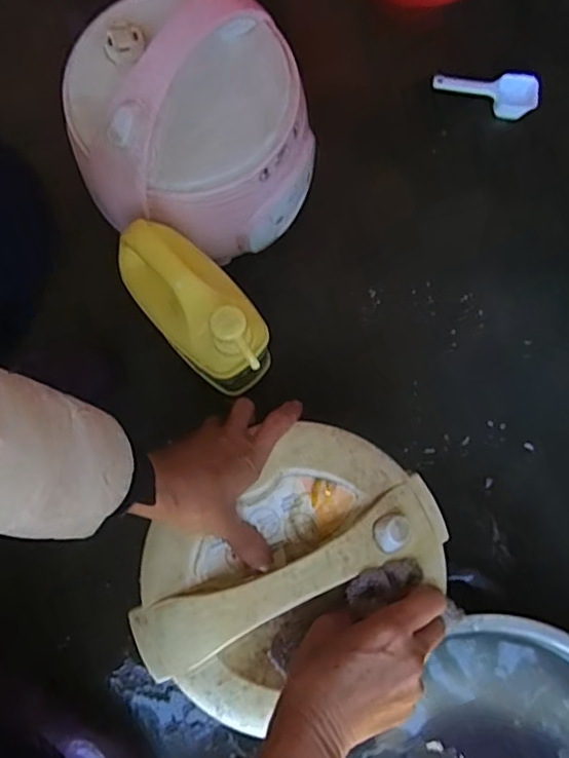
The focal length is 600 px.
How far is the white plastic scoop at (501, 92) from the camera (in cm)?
74.9
